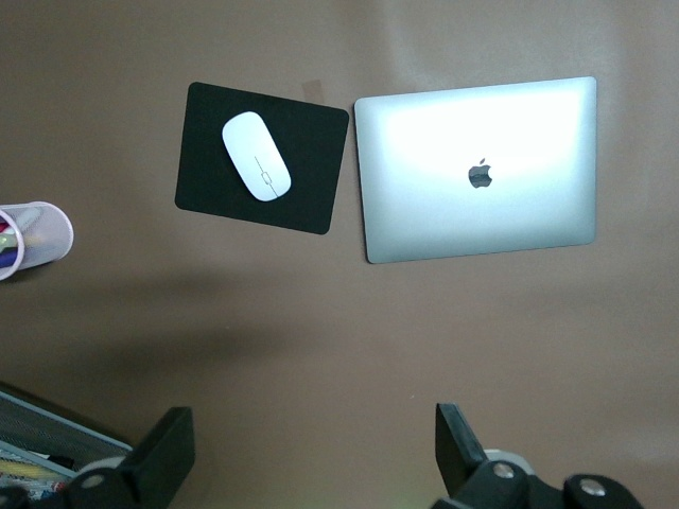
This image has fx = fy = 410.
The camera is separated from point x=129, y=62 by 511mm.
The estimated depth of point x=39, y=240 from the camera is 499mm.
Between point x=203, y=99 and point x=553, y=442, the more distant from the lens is point x=553, y=442.
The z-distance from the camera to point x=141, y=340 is 576mm.
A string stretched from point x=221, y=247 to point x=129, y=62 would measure 257mm.
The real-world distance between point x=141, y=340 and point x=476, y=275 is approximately 475mm.
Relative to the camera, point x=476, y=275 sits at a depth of 556mm.
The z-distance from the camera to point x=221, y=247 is 552mm.
